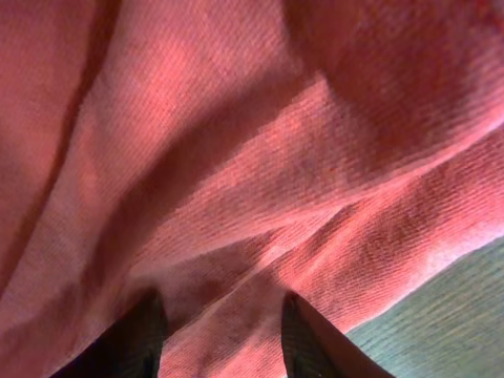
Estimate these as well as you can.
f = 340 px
Please estimate the fingertips' distance from the cloth at (160, 138).

5.5 centimetres

